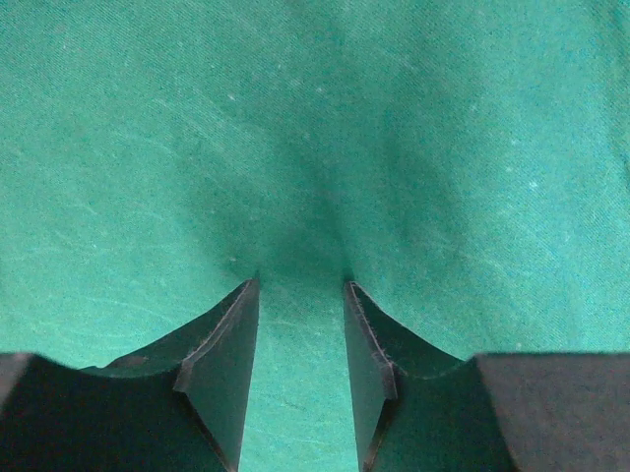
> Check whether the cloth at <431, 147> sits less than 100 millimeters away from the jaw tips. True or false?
True.
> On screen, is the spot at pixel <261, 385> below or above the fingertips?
Below.
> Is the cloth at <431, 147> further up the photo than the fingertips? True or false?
True.
